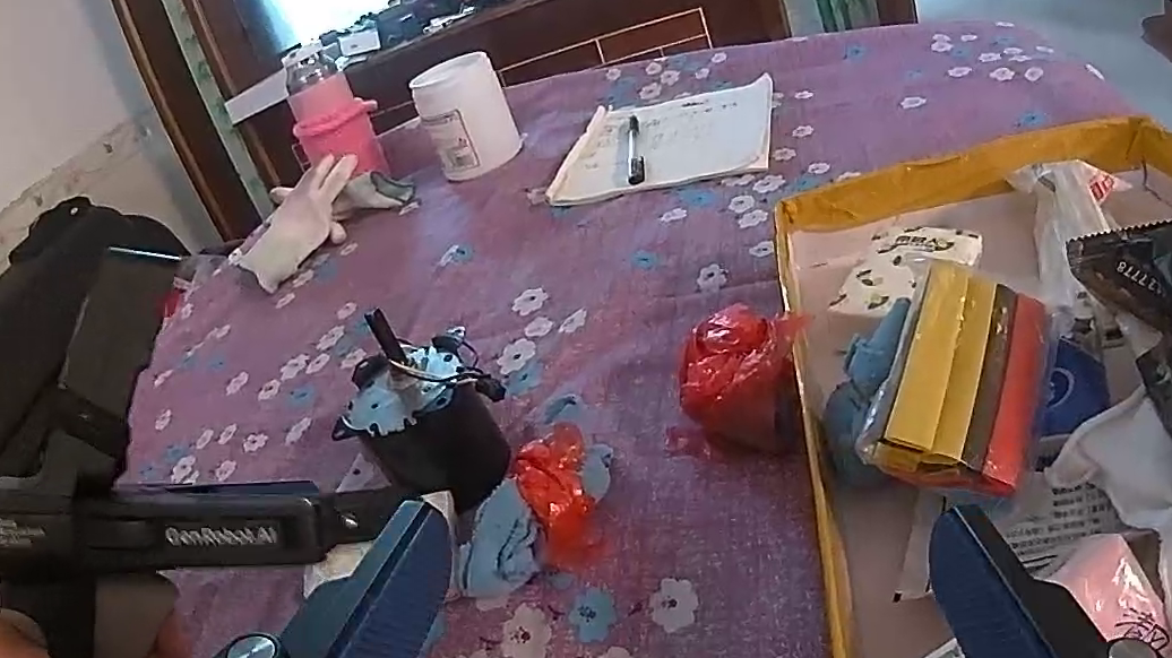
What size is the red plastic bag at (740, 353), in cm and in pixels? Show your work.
True size ~ 6.0 cm
Opposite edges: (738, 445), (742, 304)
Size in pixels = sqrt((742 - 738)**2 + (445 - 304)**2) = 141 px
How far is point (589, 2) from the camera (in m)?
1.202
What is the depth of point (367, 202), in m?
0.626
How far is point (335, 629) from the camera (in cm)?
7.6
